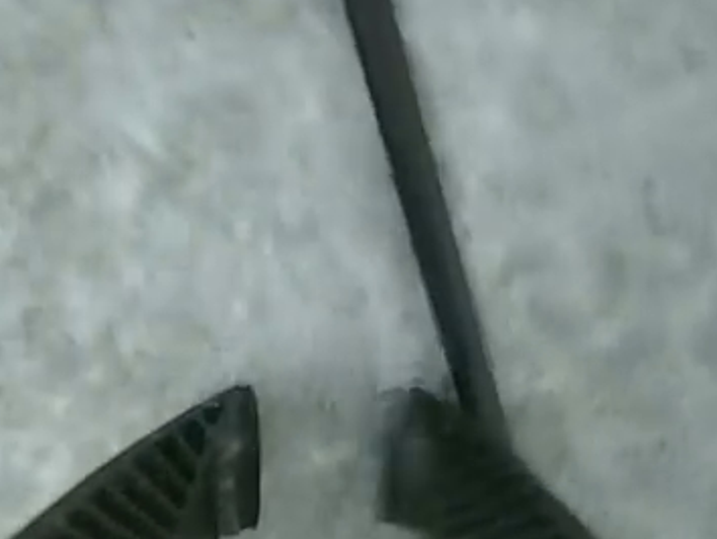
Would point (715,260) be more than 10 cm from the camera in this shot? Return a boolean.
true
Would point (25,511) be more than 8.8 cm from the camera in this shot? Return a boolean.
true
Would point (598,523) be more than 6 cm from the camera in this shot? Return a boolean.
true
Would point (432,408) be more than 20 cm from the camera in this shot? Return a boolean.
false
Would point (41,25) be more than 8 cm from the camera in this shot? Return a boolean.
true
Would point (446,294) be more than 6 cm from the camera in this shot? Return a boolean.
true
